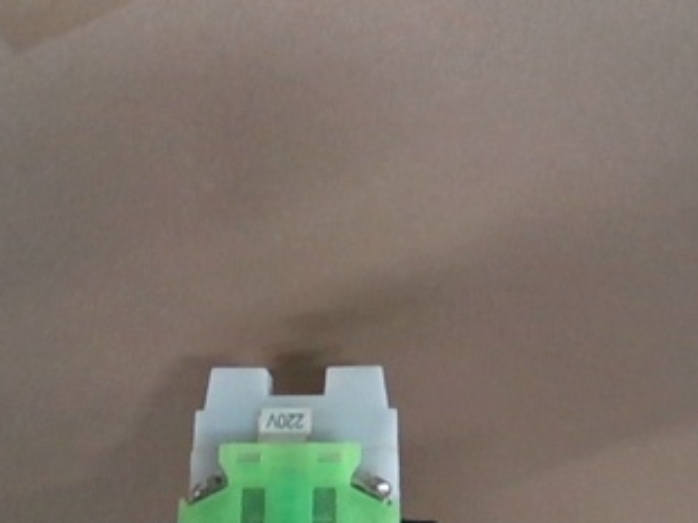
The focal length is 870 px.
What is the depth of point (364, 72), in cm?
16.5
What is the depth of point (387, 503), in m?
0.149
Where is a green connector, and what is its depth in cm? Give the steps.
Location: (290, 508)
Opposite edges: (180, 505), (393, 505)
Span in the image = 393 − 180 = 213 px
Physical span ≈ 3.6 cm
Distance = focal length × physical span / span in the image = 870 × 3.6 / 213 = 14.7 cm
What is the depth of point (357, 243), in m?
0.175
